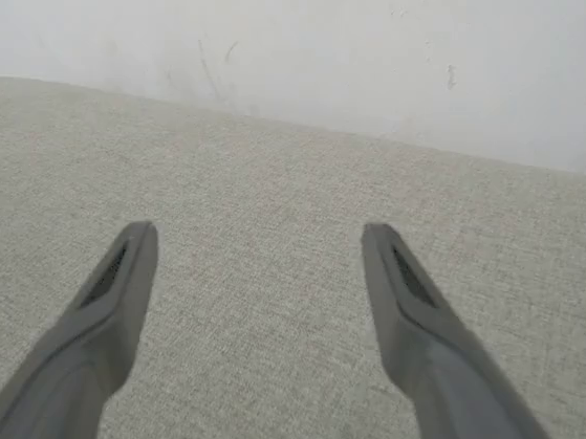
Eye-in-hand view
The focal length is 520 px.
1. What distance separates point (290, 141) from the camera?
34.3 centimetres
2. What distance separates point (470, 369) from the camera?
7.5 centimetres
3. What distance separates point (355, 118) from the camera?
51.6 centimetres
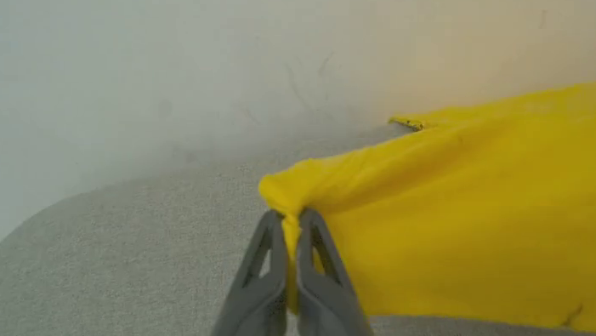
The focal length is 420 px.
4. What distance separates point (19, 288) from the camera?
32.6 centimetres
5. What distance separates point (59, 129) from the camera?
49.7 centimetres
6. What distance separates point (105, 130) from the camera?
50.2 centimetres
